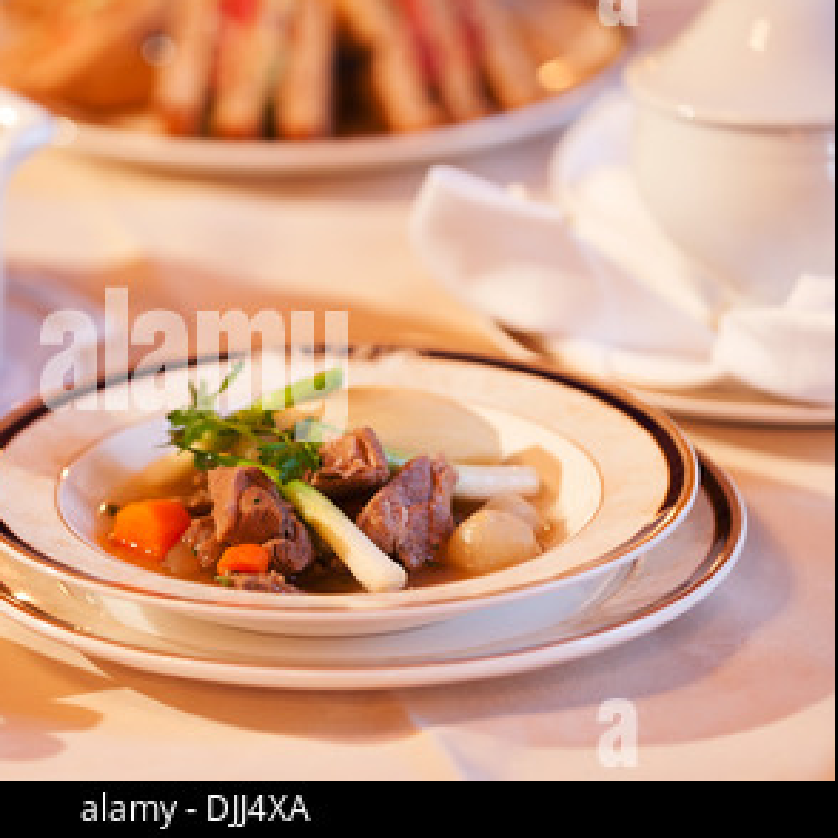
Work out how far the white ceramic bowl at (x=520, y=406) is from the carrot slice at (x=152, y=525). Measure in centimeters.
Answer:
15.6 cm
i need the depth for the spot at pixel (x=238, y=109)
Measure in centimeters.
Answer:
131.7 cm
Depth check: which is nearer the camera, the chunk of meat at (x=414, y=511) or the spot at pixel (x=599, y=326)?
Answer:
the chunk of meat at (x=414, y=511)
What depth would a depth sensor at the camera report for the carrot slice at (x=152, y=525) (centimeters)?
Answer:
85.4 cm
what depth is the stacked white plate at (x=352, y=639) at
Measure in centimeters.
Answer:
80.9 cm
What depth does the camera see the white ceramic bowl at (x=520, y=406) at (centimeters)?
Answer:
92.2 cm
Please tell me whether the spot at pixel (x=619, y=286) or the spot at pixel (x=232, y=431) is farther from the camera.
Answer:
the spot at pixel (x=619, y=286)
